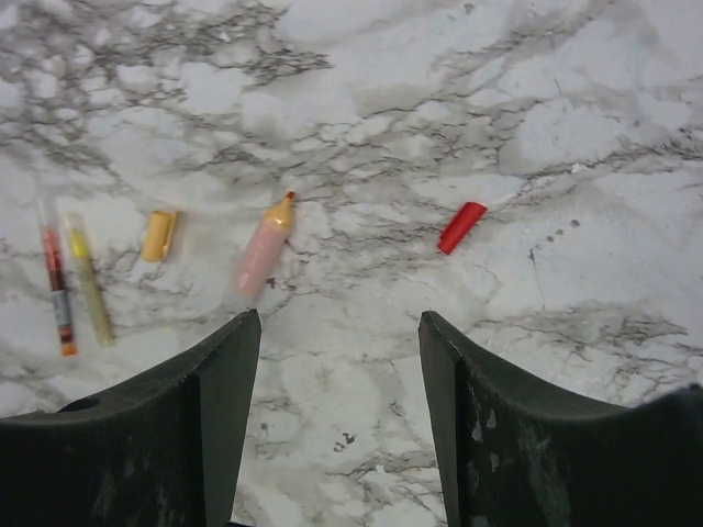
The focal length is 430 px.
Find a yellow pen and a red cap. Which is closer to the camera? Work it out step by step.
Yellow pen: pixel (74, 222), depth ≈ 37.5 cm
Red cap: pixel (472, 211), depth ≈ 29.7 cm
Comparison: 29.7 < 37.5
Closer to the camera: red cap
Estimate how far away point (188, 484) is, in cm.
8.7
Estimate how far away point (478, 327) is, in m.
0.311
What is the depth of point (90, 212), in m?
0.371
